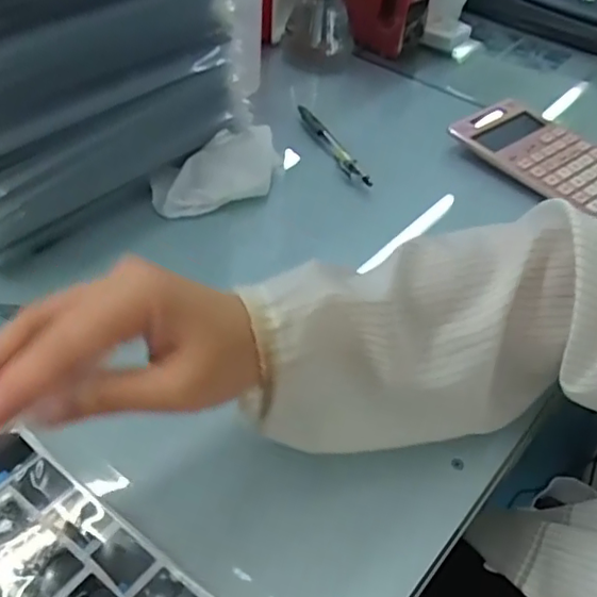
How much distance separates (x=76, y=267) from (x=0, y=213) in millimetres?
74

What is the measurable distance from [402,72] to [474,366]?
0.518 meters

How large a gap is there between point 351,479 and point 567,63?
2.114 feet

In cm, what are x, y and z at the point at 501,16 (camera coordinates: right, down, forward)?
(26.7, -36.9, 84.5)

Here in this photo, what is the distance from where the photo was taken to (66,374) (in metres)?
0.251

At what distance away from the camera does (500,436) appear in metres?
0.382

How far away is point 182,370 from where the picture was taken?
265mm

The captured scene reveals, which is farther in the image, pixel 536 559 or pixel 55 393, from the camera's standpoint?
pixel 536 559

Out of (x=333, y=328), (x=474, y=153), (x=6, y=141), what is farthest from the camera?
(x=474, y=153)

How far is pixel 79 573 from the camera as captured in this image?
0.312m

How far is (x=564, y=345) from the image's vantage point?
34.4 cm

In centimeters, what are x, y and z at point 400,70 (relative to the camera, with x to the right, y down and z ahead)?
(11.9, -26.3, 74.6)

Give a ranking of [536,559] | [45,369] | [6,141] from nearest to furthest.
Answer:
[45,369] → [536,559] → [6,141]

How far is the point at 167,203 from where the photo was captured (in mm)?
524

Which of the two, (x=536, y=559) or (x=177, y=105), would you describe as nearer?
(x=536, y=559)

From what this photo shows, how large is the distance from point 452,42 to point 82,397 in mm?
687

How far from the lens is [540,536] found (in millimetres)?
402

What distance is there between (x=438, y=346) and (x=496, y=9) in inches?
27.13

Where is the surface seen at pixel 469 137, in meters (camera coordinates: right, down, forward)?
(0.166, -0.154, 0.615)

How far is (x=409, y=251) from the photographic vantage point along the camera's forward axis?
0.339 m

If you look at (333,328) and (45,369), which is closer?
(45,369)

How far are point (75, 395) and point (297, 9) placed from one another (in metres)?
0.626

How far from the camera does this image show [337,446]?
0.333 metres
